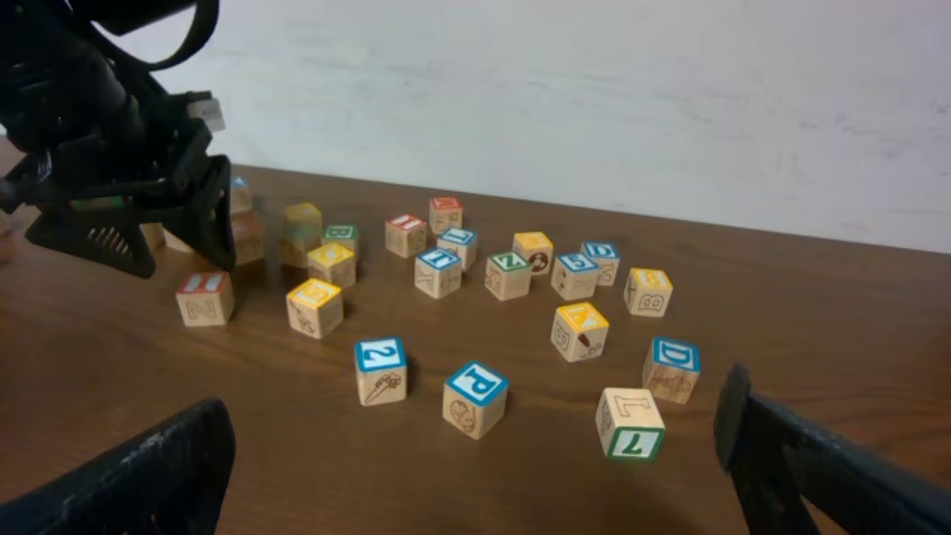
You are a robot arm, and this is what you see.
(1) A vertical line sweeps across the photo from left to right. Which does it reach last, the block at x=477, y=387 or the blue-faced cube at x=672, y=363?
Solution: the blue-faced cube
(2) After rotating the image 360 degrees, is the blue-faced cube at x=672, y=363 on the right or left of the block at x=477, y=387?
Solution: right
